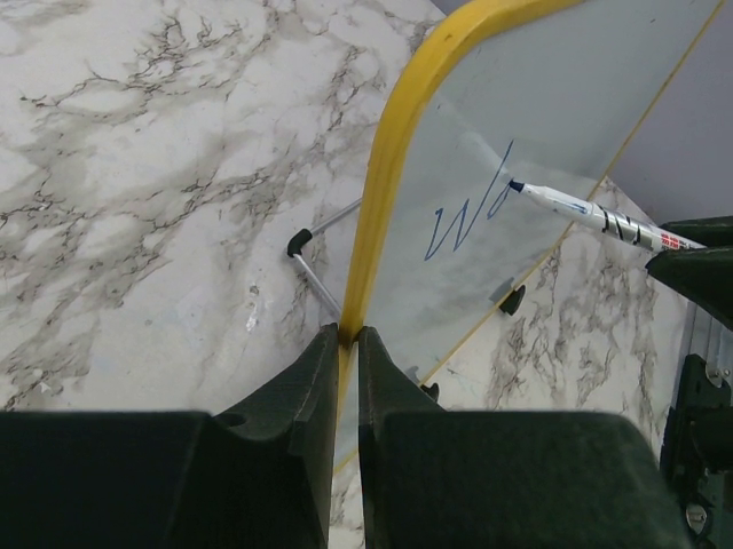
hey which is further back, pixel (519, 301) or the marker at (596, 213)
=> Pixel (519, 301)
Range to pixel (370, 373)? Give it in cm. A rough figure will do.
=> 10 cm
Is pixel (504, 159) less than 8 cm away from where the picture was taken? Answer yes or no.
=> No
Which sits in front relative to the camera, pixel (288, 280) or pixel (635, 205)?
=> Pixel (288, 280)
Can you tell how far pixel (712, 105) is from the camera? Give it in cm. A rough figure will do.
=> 52 cm
